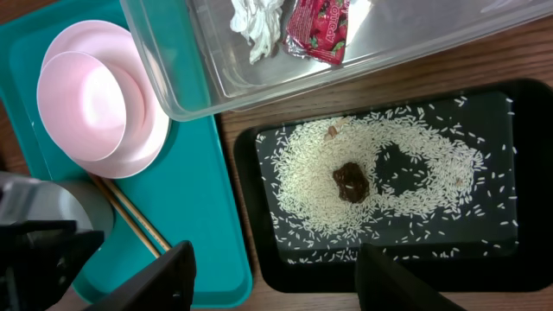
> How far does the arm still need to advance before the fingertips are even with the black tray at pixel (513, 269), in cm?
13.1
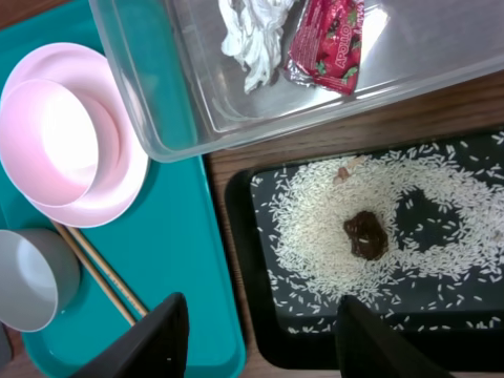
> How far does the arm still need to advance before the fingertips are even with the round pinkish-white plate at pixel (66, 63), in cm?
28.9
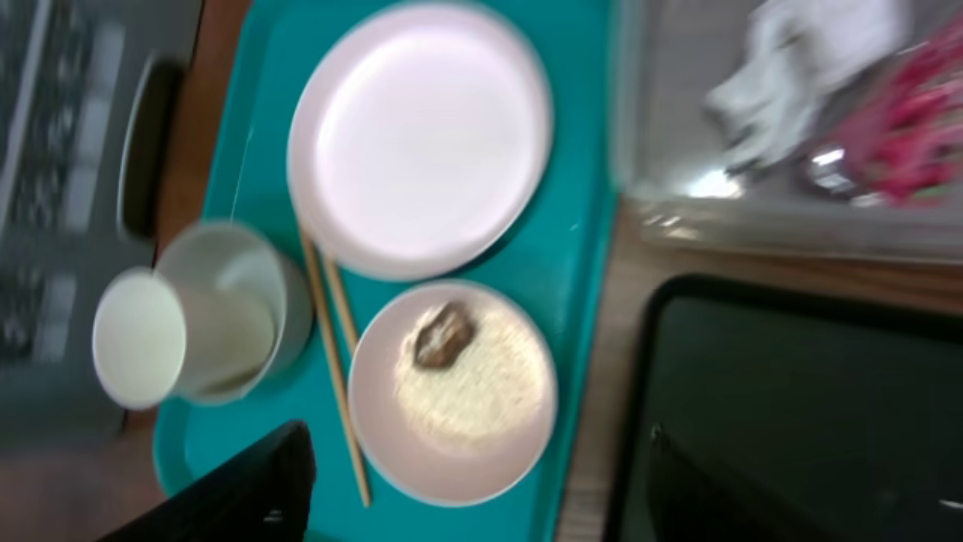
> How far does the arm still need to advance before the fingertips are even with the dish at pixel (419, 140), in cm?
26.8
